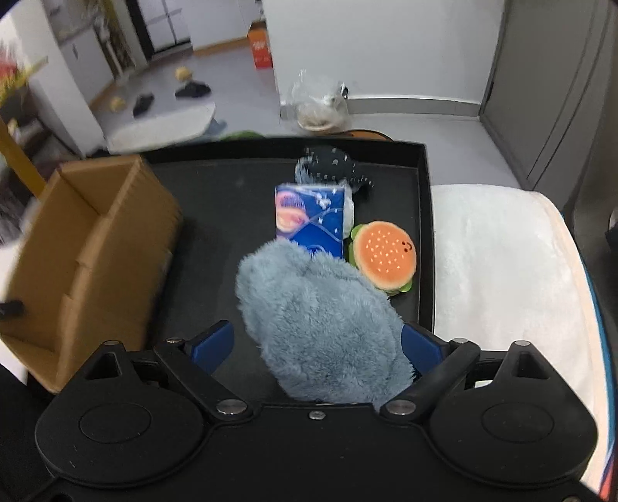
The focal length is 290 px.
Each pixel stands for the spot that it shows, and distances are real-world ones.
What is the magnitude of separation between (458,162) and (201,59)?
2.018 meters

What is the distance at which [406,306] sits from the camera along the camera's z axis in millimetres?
219

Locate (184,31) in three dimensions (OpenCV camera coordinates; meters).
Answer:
(-1.253, -2.117, 1.879)

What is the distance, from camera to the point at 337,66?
0.945 m

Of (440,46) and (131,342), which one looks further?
(440,46)

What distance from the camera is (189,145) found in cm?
30.7

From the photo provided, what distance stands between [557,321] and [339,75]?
3.646 feet

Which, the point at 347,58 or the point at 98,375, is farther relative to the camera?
the point at 347,58

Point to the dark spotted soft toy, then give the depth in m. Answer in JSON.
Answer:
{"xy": [328, 168], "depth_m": 0.242}

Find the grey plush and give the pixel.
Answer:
(320, 328)

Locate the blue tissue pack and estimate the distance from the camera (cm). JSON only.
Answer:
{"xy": [309, 220], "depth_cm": 21.1}

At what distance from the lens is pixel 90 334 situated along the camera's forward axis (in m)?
0.149

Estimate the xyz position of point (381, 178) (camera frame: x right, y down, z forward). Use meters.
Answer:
(0.065, -0.077, 0.280)

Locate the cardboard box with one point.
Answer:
[89, 246]

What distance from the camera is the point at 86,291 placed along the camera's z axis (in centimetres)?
14.7

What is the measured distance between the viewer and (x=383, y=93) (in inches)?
41.30

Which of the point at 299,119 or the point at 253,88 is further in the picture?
the point at 253,88

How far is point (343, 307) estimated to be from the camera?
145mm

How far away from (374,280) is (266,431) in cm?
16.1

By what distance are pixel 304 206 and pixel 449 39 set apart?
44.27 inches

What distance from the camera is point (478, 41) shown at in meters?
0.774
